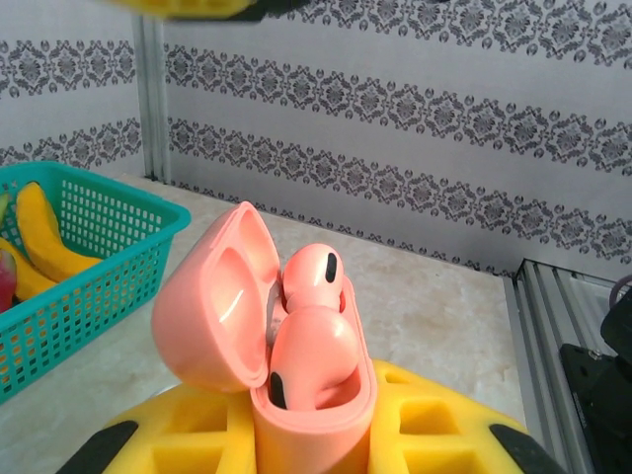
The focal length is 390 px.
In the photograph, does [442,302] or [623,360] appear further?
[442,302]

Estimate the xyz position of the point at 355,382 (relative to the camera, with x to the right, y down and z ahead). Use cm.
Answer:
(0.7, 2.3, 6.3)

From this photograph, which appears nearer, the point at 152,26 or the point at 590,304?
the point at 590,304

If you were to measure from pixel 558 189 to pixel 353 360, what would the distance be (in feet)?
2.131

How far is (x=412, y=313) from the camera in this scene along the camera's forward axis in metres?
0.493

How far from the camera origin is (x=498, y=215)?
24.93 inches

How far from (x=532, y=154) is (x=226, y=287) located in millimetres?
633

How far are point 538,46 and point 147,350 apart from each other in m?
0.615

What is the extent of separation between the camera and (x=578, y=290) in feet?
1.916

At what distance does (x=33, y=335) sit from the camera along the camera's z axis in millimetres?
305

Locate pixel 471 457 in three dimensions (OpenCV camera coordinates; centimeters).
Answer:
(2.3, 3.1, 5.4)

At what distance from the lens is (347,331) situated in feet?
0.201

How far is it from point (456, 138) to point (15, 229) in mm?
625

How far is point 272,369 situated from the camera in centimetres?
6.3

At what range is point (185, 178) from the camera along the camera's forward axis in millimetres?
819

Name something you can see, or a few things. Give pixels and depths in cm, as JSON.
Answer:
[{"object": "pink charging case", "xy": [314, 426], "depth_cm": 5.5}, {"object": "teal basket", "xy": [90, 247], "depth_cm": 49.6}]

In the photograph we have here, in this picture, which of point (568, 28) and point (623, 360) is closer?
point (623, 360)

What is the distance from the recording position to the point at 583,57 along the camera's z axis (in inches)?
19.99
